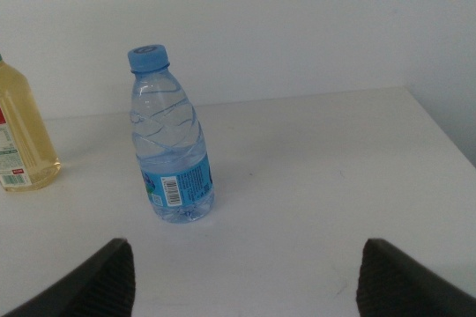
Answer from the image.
What is the Euclidean distance from the gripper fingertips to the blue cap, in centimetres?
24 centimeters.
